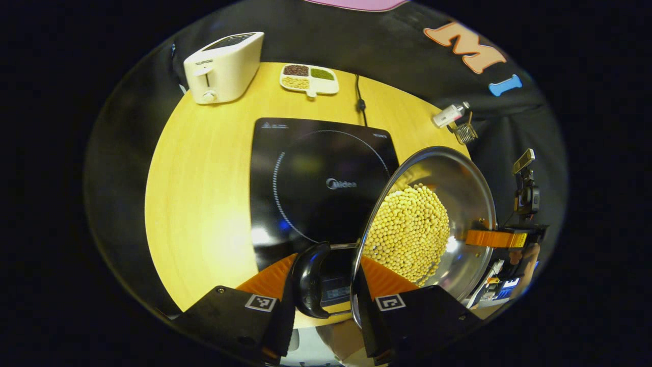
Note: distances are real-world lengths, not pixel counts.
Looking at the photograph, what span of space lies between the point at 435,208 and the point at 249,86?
0.47 meters

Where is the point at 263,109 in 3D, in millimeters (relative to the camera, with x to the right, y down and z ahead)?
(-130, -181, 286)

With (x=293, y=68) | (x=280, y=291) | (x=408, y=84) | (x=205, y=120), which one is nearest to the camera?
(x=280, y=291)

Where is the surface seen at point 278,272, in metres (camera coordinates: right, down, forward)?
(-0.036, 0.072, 0.101)

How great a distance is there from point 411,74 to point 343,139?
0.47 metres

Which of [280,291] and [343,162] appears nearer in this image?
[280,291]

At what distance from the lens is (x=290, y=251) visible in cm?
19.4

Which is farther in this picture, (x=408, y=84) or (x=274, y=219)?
(x=408, y=84)

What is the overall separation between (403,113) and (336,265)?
20.54 inches

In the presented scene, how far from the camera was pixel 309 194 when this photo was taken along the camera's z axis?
0.22 meters

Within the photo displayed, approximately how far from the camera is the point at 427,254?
7.44 inches

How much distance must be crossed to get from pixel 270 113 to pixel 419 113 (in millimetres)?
522

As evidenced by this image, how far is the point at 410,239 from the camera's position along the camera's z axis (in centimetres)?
18.7

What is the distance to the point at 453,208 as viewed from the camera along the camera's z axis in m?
0.20

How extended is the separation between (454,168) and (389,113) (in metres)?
0.33

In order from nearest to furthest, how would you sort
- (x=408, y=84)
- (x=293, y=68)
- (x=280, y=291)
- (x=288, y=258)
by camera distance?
(x=280, y=291) → (x=288, y=258) → (x=293, y=68) → (x=408, y=84)

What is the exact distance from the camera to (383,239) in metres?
0.18

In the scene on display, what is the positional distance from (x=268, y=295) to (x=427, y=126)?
65.5 centimetres

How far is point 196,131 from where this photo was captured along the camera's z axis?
0.741 ft

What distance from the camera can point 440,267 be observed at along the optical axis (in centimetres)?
18.7

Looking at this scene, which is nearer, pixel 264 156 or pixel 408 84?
pixel 264 156

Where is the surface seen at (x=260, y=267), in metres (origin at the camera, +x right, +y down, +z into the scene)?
(-0.087, 0.121, 0.178)

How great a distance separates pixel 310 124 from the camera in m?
0.25
